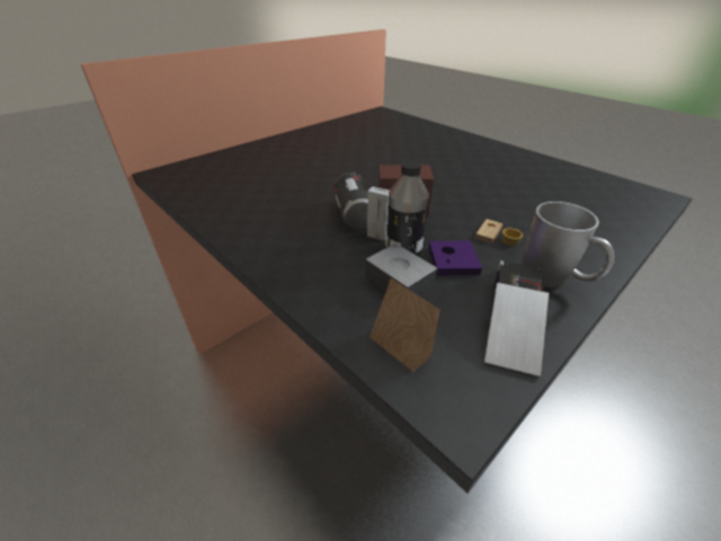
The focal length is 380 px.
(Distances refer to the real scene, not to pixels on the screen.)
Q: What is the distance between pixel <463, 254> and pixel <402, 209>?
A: About 13.8 cm.
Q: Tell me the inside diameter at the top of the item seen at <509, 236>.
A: About 3.0 cm.
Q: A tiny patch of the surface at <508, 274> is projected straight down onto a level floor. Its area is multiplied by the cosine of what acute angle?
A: About 0°.
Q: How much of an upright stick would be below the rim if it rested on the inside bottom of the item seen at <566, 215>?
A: About 10.7 cm.
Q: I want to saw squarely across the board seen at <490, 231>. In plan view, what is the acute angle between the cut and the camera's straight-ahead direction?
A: About 58°.
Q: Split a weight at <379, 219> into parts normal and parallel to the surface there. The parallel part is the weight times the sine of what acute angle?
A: About 90°.
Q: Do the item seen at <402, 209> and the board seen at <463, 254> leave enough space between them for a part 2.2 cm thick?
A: No.
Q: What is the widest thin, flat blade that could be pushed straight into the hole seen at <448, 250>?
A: About 2.4 cm.
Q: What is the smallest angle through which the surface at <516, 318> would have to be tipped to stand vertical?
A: About 65°.
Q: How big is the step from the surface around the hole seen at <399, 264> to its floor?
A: About 0.5 cm.
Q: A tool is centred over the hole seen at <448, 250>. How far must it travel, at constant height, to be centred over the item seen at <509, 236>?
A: About 13.7 cm.
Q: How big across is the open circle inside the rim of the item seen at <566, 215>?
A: About 8.0 cm.
